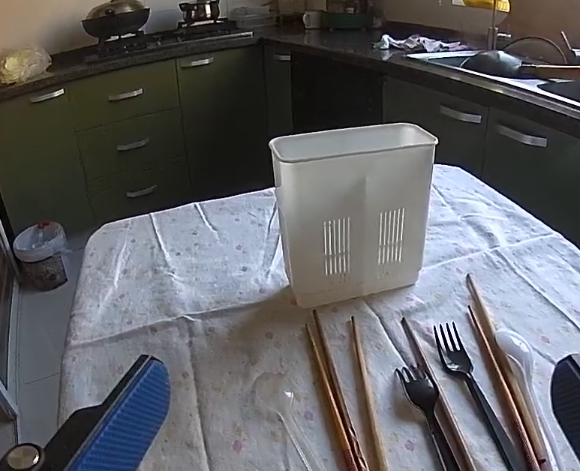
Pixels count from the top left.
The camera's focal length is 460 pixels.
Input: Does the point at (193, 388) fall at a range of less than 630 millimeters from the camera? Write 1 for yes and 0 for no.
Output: 1
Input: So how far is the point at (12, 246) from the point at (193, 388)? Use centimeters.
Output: 184
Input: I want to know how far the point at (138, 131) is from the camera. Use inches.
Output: 73
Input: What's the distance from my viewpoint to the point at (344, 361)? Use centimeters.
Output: 38
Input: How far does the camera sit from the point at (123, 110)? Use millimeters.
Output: 1780
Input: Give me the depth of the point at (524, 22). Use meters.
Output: 1.23
